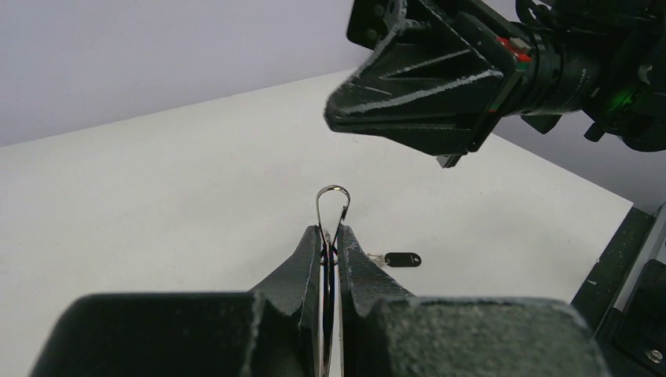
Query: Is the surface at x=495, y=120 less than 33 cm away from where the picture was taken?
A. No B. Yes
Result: B
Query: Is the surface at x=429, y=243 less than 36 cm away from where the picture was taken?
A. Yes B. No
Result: B
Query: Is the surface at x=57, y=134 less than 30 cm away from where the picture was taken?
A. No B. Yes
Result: A
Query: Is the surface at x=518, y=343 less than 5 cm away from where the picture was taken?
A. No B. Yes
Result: B
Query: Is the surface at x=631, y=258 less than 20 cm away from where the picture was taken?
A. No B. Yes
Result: A
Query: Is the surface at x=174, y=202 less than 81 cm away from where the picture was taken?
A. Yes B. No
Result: A
